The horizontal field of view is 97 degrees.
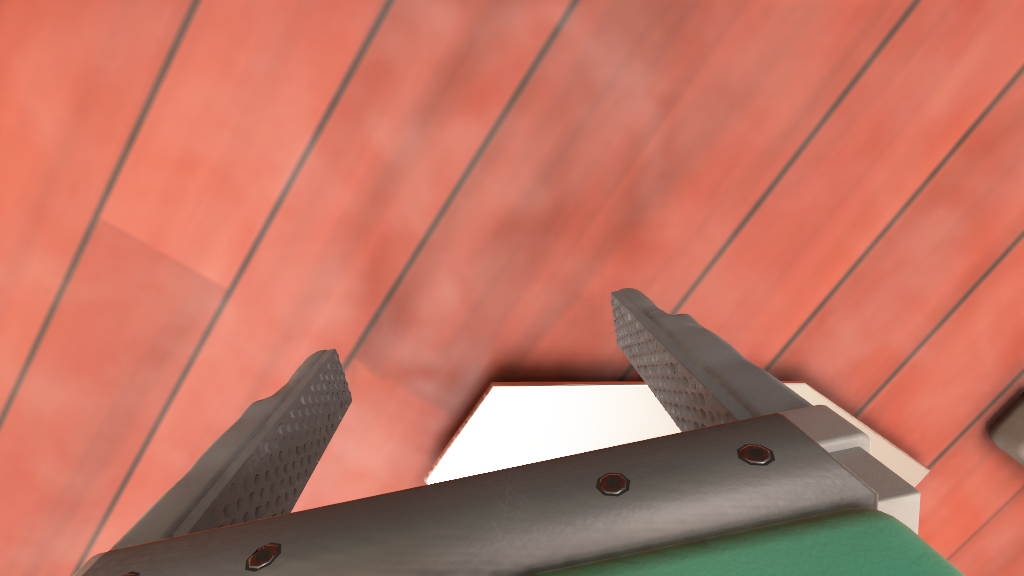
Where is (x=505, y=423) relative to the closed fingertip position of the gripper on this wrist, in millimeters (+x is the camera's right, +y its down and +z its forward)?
(10, 39, 28)

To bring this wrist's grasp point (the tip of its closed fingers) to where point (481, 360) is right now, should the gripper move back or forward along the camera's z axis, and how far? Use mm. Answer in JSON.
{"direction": "forward", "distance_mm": 38}

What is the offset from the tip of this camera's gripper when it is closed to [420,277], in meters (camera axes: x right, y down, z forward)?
(-0.029, -0.029, 0.025)

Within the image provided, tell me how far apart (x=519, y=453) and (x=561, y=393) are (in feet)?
0.120

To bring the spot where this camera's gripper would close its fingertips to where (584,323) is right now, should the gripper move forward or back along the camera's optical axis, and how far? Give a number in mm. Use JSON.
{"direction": "forward", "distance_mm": 36}

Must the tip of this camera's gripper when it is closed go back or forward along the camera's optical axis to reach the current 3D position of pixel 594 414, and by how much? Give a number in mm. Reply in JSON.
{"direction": "forward", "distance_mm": 31}

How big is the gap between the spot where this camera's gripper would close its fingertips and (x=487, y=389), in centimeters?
3.3

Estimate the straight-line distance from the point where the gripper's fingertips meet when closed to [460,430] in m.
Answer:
0.052

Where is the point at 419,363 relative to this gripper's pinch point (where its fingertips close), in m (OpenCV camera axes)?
(-0.032, 0.013, 0.036)

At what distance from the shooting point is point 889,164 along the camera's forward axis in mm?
208

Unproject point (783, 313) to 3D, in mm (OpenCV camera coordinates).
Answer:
(134, 13, 225)

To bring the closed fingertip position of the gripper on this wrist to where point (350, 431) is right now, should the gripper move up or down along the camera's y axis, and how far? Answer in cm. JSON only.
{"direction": "down", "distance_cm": 4.8}

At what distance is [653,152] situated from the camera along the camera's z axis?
20.1cm

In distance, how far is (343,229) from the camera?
201mm

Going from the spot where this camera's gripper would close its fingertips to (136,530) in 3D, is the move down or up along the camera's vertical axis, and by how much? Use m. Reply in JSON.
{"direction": "down", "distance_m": 0.026}

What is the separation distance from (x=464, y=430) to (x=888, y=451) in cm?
22.0

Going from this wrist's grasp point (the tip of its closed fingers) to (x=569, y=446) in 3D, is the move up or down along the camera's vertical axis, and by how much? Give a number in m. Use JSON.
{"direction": "down", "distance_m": 0.052}

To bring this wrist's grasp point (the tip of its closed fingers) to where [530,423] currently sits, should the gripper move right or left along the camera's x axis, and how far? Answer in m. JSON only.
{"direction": "right", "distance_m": 0.022}

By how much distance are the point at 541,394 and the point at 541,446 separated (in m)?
0.028

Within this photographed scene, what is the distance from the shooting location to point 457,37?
0.604 feet
